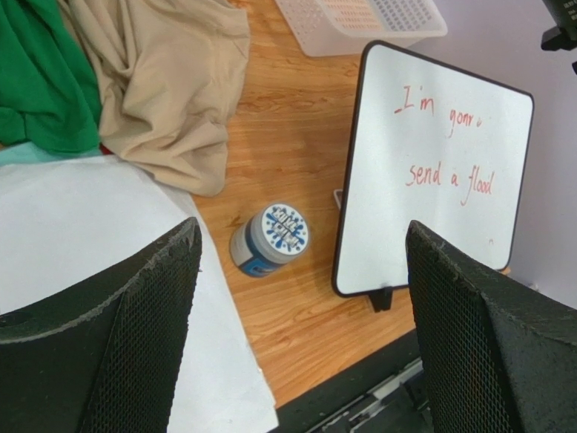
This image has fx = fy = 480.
Query: Tell me the actual length of the small round patterned tin. Answer in cm.
Result: 8.9
Query: Grasp planning: width of the small round patterned tin? Answer in cm.
Result: 5.9
Query: Farther one, the whiteboard or the beige cloth?
Result: whiteboard
Query: Give an estimate of the distance between the beige cloth seen at (x=155, y=23) and the whiteboard seen at (x=442, y=122). Answer in cm.
Result: 37.7
Query: What's the z-distance of the small round patterned tin from the camera? Answer in cm.
Result: 49.9
